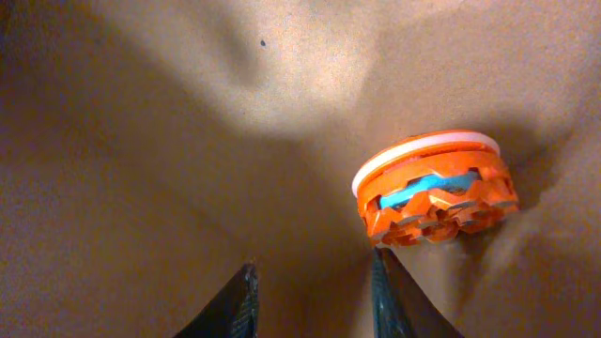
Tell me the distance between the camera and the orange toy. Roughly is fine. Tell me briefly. 10 cm from the camera.
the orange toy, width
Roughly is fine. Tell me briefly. Somewhere near 5 cm.
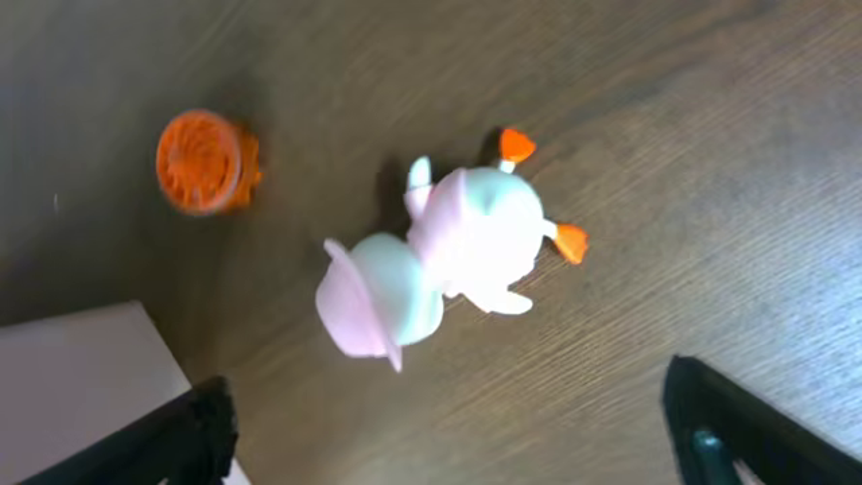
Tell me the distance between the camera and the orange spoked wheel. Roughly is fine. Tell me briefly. 23 cm from the camera.
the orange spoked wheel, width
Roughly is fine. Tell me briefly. Somewhere near 5 cm.
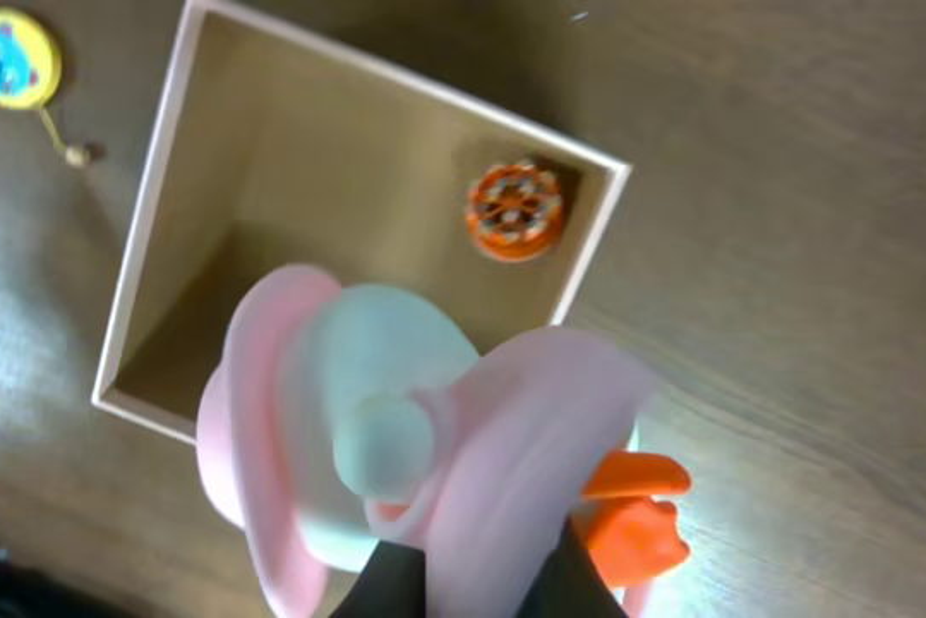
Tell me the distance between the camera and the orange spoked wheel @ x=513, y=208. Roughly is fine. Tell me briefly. 29 cm from the camera.
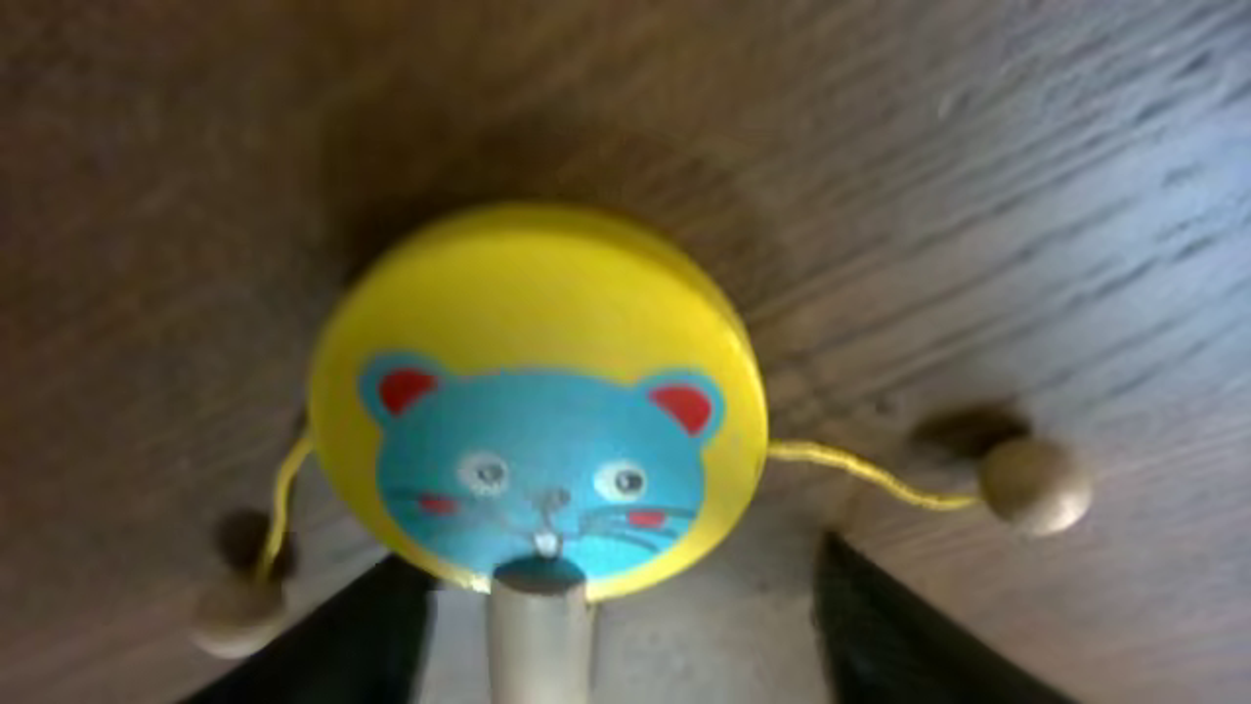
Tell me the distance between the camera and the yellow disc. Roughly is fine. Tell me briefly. 7 cm from the camera.
